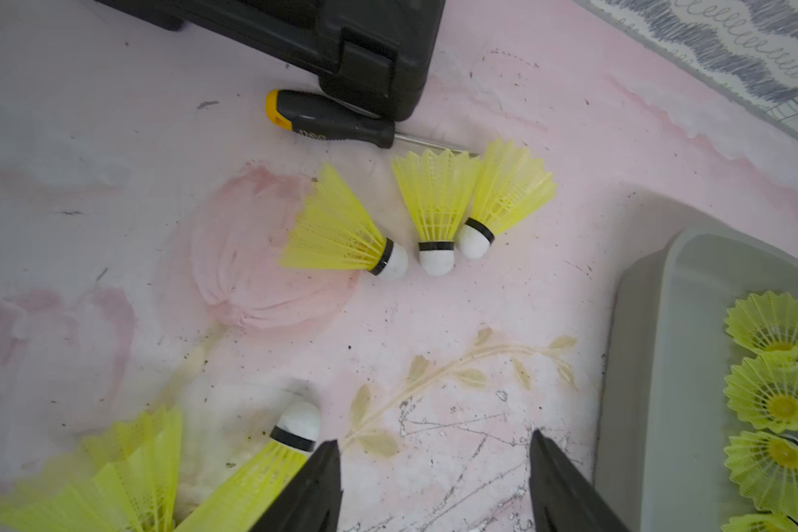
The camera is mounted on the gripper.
### Determine how far the end effector tips are from the orange-and-black-handled screwdriver at (332, 123).
1) 21 cm
2) 13 cm
3) 8 cm
4) 5 cm
1

